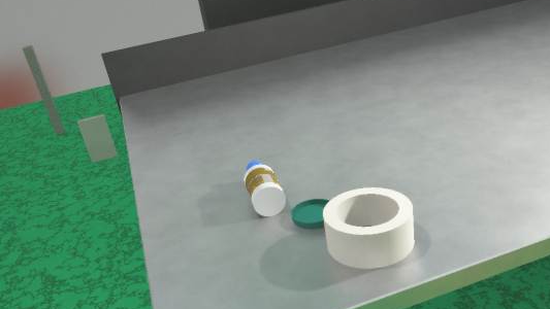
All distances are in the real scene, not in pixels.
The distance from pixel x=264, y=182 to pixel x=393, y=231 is 8.6 inches.
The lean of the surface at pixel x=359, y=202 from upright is 0 deg.
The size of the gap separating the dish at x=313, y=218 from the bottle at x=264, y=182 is 0.5 inches.
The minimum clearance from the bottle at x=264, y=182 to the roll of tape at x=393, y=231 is 3.5 inches.
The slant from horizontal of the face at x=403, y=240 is 90 deg.
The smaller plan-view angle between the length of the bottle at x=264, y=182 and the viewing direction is 8 deg.
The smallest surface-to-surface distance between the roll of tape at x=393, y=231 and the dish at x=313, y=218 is 0.6 inches.
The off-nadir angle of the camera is 66 deg.
